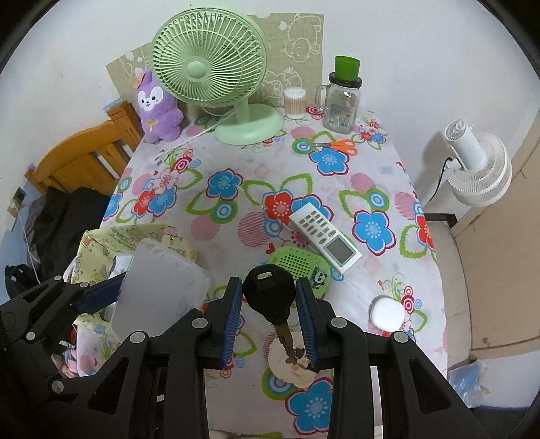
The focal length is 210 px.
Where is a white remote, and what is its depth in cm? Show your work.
Pixel: (323, 236)
Endpoints: (297, 210), (352, 265)
Apparent span = sqrt((352 - 297)^2 + (265 - 210)^2) = 78 px
True span ≈ 11.9 cm
Distance = focal length * true span / apparent span = 210 * 11.9 / 78 = 32.0 cm
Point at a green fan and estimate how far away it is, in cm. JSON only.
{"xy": [231, 55], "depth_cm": 22.4}
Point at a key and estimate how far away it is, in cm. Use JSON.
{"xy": [269, 290], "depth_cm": 11.7}
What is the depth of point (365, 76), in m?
0.402
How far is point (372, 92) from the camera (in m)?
0.445
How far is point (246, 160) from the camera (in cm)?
41.8
